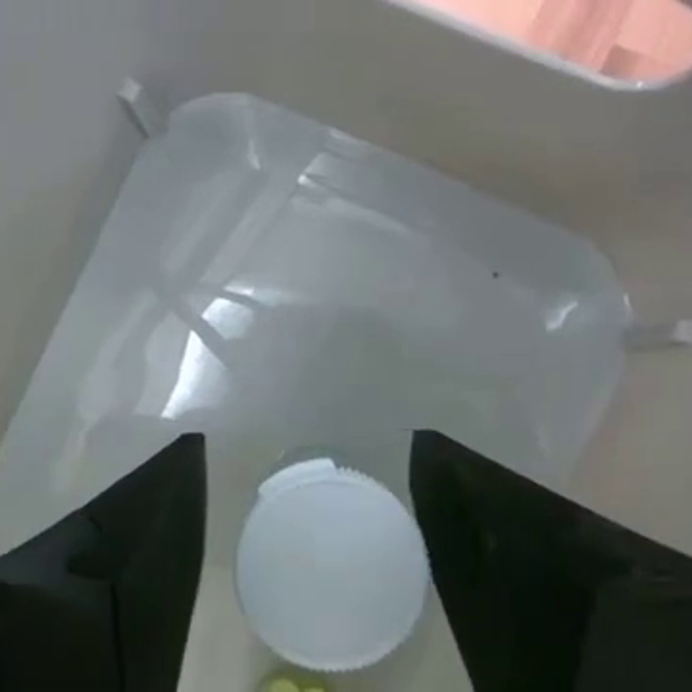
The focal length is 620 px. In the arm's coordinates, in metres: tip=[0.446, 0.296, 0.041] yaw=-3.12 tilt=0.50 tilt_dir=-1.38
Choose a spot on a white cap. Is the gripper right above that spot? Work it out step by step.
White cap: at (333, 560)
Spot straight below the gripper: (316, 461)
Error right in the image ≈ 0.002 m
Error up in the image ≈ -0.012 m
Image right, in the arm's axes = (cos(yaw), sin(yaw)) = (cos(-3.12), sin(-3.12)) = (-1.000, -0.022)
Image up, in the arm's axes = (-sin(yaw), cos(yaw)) = (0.022, -1.000)
Move = error right × image right + error up × image up = 0.002 × (-1.000, -0.022) + (-0.012) × (0.022, -1.000) = (-0.002, 0.012) m
Target = tip + move = (0.446, 0.296) + (-0.002, 0.012) = (0.444, 0.308) m
Length of the move = √((-0.002)² + 0.012²) = 0.012 m
Lined up (within 0.02 m)? 0.012 < 0.02, so yes
